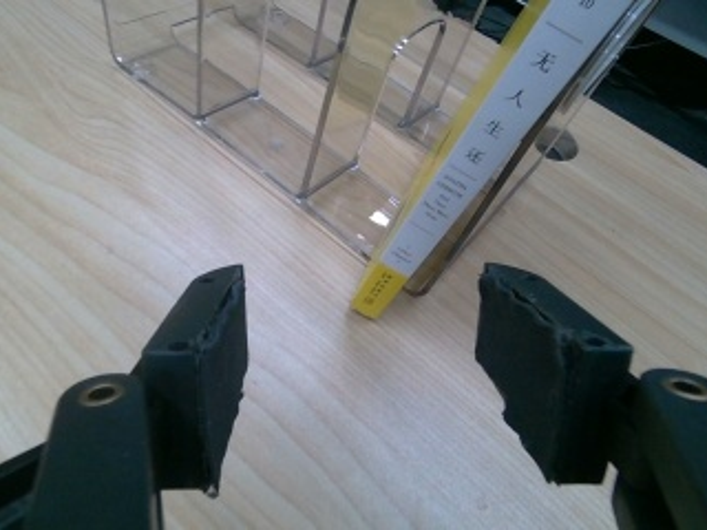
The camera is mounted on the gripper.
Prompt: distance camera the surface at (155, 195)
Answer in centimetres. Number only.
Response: 23.6

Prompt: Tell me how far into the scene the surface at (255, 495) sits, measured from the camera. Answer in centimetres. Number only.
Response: 16.9

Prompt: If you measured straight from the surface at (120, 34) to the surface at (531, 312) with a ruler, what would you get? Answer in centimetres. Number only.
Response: 32.9

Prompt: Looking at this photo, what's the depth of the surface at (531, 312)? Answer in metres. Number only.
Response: 0.083

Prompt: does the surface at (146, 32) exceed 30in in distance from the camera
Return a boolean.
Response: false

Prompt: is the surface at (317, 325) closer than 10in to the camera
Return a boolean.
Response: true

